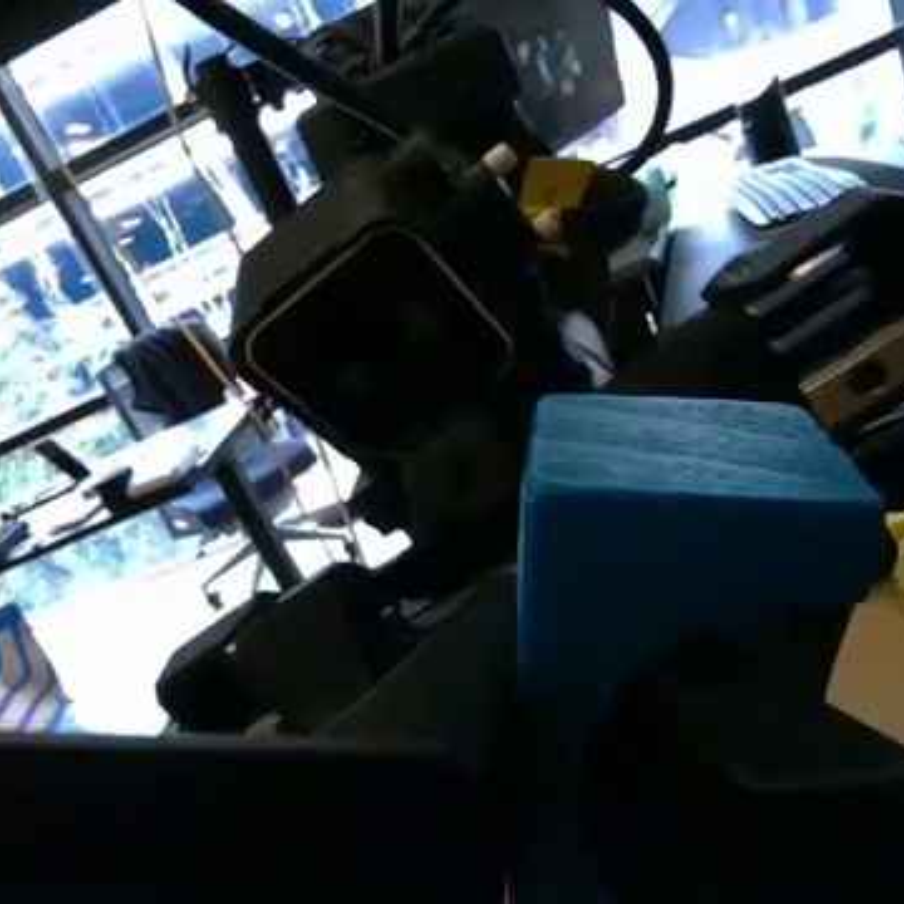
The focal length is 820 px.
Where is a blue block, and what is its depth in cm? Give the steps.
Location: (701, 513)
Opposite edges: (522, 579), (868, 589)
Apparent size = sqrt((868 - 522)^2 + (589 - 579)^2) = 346 px
Actual size ≈ 3.2 cm
Distance from the camera = focal length * actual size / apparent size = 820 * 3.2 / 346 = 7.6 cm
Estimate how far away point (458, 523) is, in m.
0.180
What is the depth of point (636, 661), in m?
0.076
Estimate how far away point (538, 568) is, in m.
0.076
